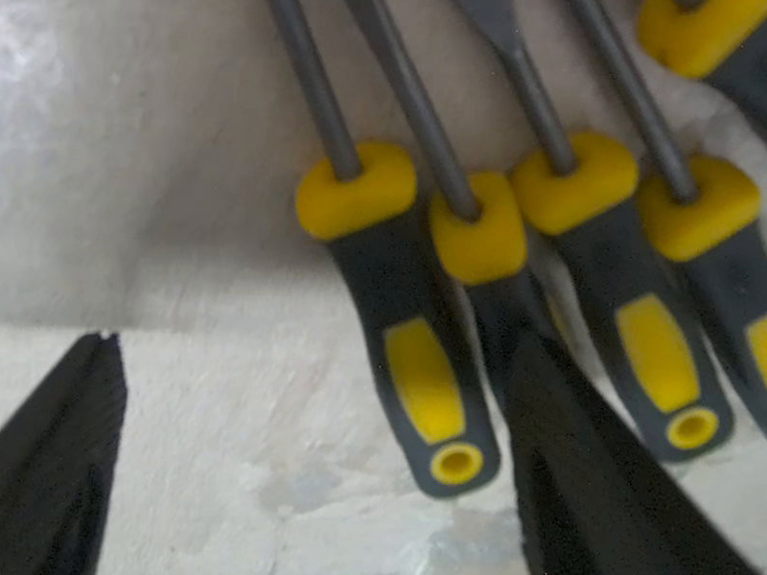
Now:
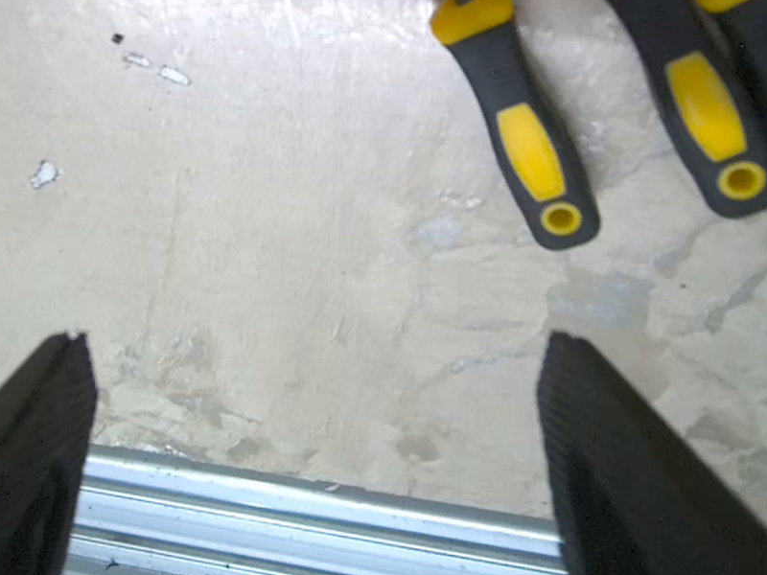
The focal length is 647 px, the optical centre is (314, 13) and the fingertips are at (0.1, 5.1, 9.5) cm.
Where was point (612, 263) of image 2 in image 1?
[507, 497]
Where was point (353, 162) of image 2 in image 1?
[195, 420]
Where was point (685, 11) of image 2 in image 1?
[638, 249]
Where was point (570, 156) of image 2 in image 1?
[474, 385]
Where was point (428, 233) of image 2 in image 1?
[288, 492]
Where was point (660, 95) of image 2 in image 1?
[603, 337]
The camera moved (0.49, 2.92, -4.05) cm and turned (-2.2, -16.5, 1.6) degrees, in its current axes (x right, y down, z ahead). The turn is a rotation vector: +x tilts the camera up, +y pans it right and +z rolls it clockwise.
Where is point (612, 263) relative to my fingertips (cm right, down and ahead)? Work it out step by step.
Match in image 1: (507, 497)
Lens distortion: small
Corrected for the turn = (507, 497) rotated by (2.2, 16.5, -1.6) degrees = (742, 516)
Disparity in y = 516 - 263 = 253 px
Pixels from centre = 516 - 13 = 503 px
Depth = (focal length * move down - pixels from centre * move ahead) / disparity = (647 * 2.92 - 503 * (-4.05)) / 253 = (1889.24 - (-2037.15)) / 253 = 3926.39 / 253 = 15.5 cm
Right of the camera ~ 7.1 cm
Down from the camera ~ 5.6 cm
From the fingertips = (right, down, depth) - fingertips = (7.1, 5.6, 15.5) - (0.1, 5.1, 9.5) = (7.0, 0.5, 6.0) cm
Is that point where the fingertips would close? no
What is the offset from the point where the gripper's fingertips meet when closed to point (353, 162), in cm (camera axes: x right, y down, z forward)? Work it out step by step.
Match in image 1: (195, 420)
Lens distortion: small
Corrected for the turn = (195, 420) rotated by (2.2, 16.5, -1.6) degrees = (394, 383)
Disparity in y = 383 - 162 = 221 px
Pixels from centre = 383 - 13 = 370 px
Depth = (focal length * move down - pixels from centre * move ahead) / disparity = (647 * 2.92 - 370 * (-4.05)) / 221 = (1889.24 - (-1498.5)) / 221 = 3387.74 / 221 = 15.3 cm
Right of the camera ~ 0.9 cm
Down from the camera ~ 3.3 cm
From the fingertips = (right, down, depth) - fingertips = (0.9, 3.3, 15.3) - (0.1, 5.1, 9.5) = (0.8, -1.8, 5.8) cm
Is that point where the fingertips would close? no
